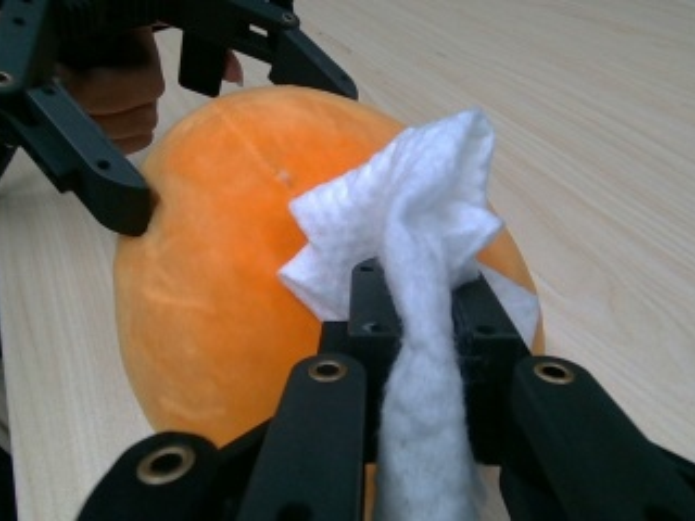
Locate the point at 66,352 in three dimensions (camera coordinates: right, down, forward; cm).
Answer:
(-12.7, 4.2, 21.8)

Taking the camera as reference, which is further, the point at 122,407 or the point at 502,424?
the point at 122,407

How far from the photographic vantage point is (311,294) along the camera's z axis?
3.90 inches

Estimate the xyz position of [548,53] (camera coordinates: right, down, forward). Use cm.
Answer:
(16.3, -16.8, 37.5)

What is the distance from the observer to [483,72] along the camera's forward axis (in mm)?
361

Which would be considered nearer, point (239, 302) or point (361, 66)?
point (239, 302)

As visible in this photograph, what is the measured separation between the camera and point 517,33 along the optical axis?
0.406 metres

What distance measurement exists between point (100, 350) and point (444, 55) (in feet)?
1.093

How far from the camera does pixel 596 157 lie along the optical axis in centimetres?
27.7

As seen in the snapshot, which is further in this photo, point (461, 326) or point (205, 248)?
point (205, 248)

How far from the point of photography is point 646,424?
16.8cm

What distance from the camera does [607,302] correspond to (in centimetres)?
20.6

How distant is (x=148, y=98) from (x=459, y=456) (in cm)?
19.9

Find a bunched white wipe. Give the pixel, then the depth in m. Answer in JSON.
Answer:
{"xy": [415, 205], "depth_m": 0.092}

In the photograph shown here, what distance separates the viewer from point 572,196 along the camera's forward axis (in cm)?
25.5

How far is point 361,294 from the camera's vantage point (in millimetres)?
87

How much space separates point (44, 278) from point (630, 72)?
0.409 metres

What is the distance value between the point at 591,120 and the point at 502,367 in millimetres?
288
